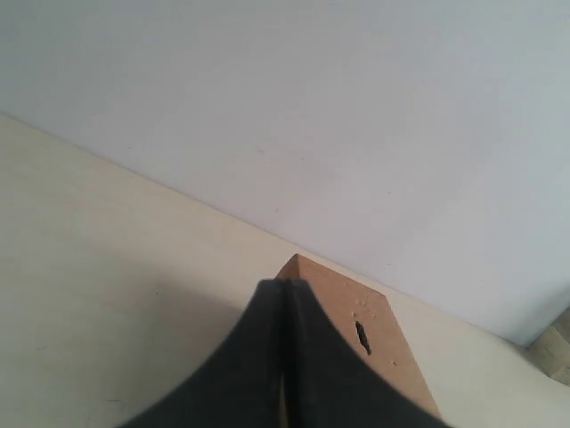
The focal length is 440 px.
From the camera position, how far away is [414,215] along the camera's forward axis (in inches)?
30.14

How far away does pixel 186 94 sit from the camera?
0.626m

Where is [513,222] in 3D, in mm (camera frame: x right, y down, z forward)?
(413, 51, 794)

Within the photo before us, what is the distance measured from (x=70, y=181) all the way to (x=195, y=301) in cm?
23.1

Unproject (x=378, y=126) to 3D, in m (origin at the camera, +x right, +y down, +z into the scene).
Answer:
(0.146, -0.105, 0.677)

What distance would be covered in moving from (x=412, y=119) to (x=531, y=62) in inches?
7.27

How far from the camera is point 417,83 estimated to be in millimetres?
651

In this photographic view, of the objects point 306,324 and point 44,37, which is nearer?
point 306,324

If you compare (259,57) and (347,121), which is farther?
(347,121)

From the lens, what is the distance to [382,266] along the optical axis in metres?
0.815

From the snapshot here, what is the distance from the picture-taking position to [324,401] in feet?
0.211

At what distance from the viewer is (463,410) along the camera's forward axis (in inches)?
24.48

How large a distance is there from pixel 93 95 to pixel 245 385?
626 millimetres

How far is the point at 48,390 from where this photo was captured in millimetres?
332

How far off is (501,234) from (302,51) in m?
0.499

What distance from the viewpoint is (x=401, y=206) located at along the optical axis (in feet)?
2.476

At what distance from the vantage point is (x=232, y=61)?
0.610m

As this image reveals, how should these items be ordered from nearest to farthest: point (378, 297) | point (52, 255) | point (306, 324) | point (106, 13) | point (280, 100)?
point (306, 324) → point (52, 255) → point (378, 297) → point (106, 13) → point (280, 100)

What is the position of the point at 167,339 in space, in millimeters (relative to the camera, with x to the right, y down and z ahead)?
(-114, 143, 436)

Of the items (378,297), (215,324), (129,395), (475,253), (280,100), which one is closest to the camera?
(129,395)

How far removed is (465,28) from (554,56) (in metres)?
0.150

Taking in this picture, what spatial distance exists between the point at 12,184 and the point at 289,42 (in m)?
0.386

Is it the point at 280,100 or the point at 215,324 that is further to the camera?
the point at 280,100
